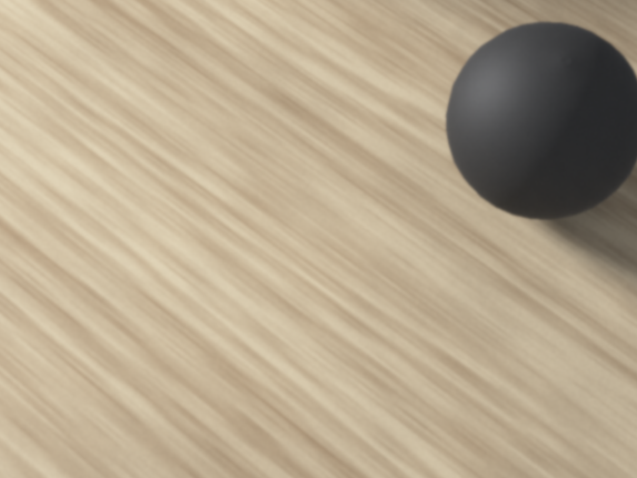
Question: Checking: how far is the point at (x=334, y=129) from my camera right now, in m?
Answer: 0.274m.

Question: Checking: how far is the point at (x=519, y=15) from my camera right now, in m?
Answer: 0.293m.

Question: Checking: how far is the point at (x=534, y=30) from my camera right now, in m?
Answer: 0.243m.

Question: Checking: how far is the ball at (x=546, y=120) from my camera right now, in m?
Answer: 0.234m.

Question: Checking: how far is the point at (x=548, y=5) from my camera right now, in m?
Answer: 0.295m.

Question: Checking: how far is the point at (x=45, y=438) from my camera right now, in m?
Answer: 0.237m.

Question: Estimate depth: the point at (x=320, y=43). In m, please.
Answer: 0.286m.

